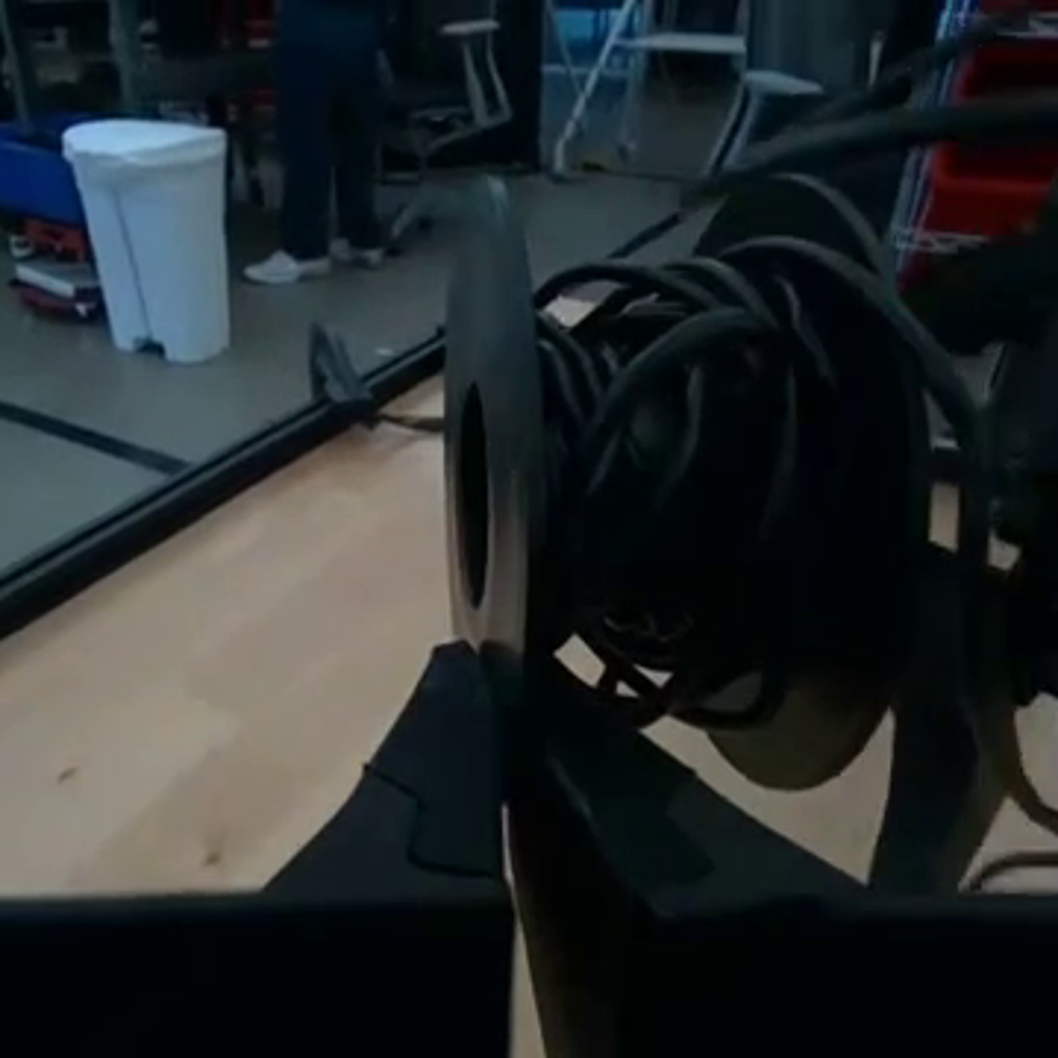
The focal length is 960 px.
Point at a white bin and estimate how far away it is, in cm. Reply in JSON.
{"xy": [145, 163], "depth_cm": 251.5}
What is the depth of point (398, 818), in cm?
6.8
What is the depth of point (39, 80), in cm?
337.5
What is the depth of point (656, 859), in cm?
6.3
